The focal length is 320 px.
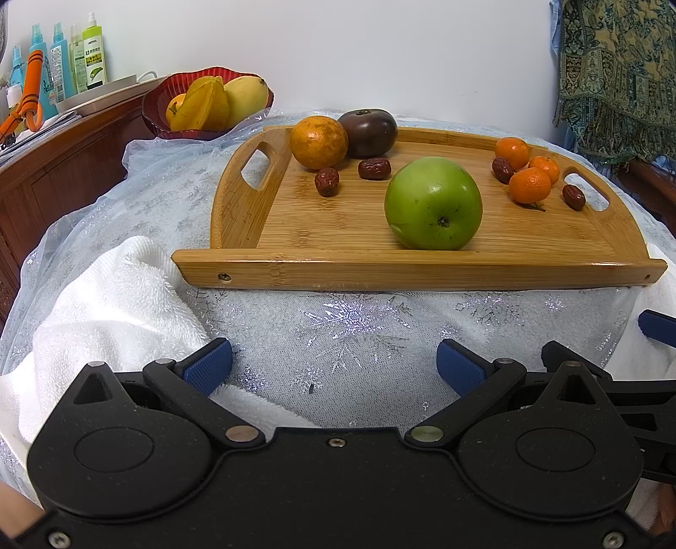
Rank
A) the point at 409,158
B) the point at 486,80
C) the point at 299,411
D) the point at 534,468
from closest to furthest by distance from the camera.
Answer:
the point at 534,468, the point at 299,411, the point at 409,158, the point at 486,80

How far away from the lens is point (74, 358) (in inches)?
3.94

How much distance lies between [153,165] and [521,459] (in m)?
0.427

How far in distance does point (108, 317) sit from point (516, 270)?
230mm

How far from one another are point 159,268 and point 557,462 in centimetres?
17.8

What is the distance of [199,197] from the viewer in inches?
10.55

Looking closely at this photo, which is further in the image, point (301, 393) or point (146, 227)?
point (146, 227)

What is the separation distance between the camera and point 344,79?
2.005 ft

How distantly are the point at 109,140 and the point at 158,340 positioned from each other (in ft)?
1.378

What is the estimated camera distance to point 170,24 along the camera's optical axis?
48.2 cm

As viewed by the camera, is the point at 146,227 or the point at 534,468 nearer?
the point at 534,468

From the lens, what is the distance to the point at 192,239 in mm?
219

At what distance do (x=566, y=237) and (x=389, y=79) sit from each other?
1.857 ft

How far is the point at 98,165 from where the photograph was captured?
345 millimetres

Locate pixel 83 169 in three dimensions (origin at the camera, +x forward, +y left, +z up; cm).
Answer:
(31.3, 34.7, 13.3)

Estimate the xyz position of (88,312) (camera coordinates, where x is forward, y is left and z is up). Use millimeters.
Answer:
(140, 144, -27)

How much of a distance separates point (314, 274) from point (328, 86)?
60.7 centimetres

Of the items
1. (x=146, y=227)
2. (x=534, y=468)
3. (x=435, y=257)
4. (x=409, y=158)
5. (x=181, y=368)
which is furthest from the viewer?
(x=409, y=158)

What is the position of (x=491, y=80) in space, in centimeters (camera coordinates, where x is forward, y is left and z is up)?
(59.6, -37.3, 44.9)

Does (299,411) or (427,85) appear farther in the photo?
(427,85)

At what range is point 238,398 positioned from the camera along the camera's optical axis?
12.0 cm

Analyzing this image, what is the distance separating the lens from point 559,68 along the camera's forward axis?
0.520 m

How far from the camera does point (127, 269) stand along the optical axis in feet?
0.447
